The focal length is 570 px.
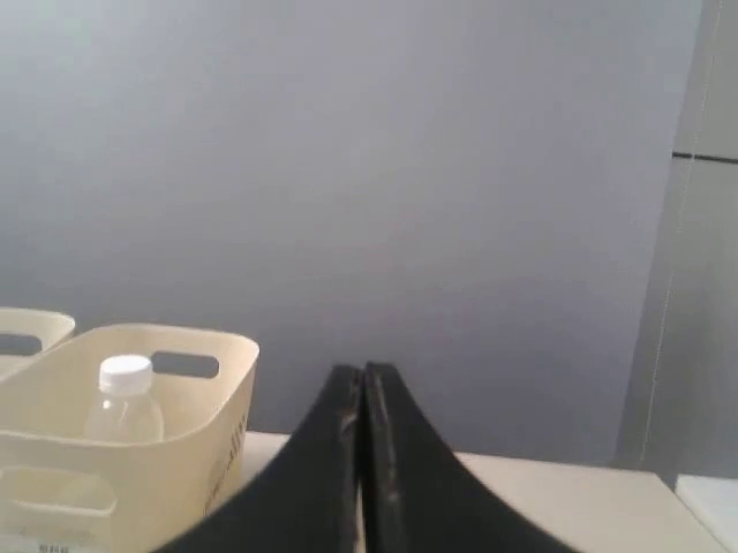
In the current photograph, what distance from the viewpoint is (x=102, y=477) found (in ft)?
1.262

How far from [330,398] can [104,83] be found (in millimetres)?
871

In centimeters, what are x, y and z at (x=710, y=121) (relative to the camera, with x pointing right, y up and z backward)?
(48.8, 18.7, -81.5)

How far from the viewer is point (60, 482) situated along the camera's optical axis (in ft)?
1.746

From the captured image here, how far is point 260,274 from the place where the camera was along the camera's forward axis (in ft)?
2.871

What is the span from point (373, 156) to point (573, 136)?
0.290m

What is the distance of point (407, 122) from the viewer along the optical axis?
825mm

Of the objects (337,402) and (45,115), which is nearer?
(337,402)

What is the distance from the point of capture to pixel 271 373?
904 millimetres

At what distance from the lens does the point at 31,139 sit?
854 millimetres

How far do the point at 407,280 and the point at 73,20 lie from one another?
0.613 meters

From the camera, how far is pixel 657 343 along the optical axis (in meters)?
0.881

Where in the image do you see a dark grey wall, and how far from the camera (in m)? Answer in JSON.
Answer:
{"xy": [404, 173], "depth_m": 0.840}

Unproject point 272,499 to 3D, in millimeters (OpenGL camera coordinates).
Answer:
(-12, -30, -70)

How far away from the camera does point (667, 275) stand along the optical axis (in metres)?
0.859

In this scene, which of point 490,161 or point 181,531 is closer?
point 181,531

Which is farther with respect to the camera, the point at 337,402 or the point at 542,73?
the point at 542,73

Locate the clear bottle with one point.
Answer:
(123, 409)

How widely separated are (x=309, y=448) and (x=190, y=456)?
36.8 centimetres
